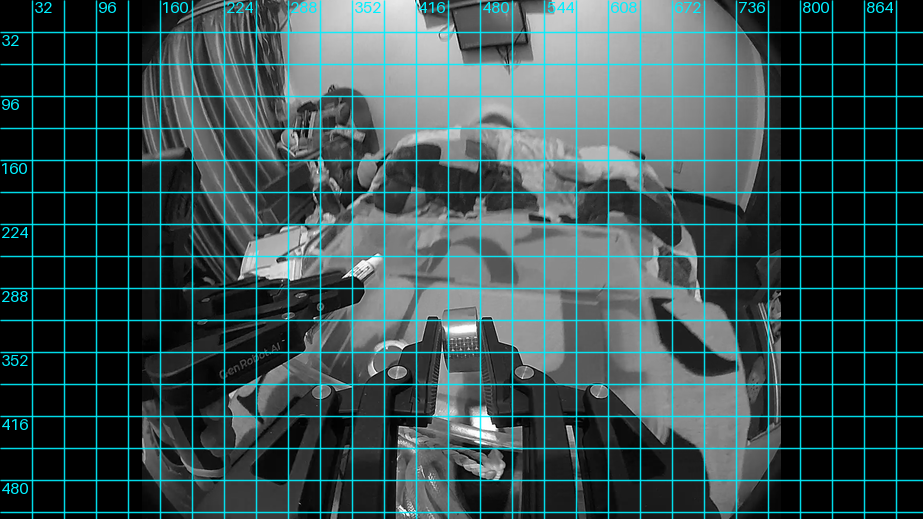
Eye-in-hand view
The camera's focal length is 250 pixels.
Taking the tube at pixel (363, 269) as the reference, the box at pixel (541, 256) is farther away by 3.1 cm.
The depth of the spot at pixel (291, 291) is 12.5 cm.
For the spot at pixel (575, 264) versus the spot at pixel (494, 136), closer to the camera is the spot at pixel (575, 264).
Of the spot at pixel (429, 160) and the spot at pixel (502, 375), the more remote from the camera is the spot at pixel (429, 160).
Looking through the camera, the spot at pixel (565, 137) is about 130.4 cm away.
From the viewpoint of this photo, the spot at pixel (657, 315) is 17.2 cm away.
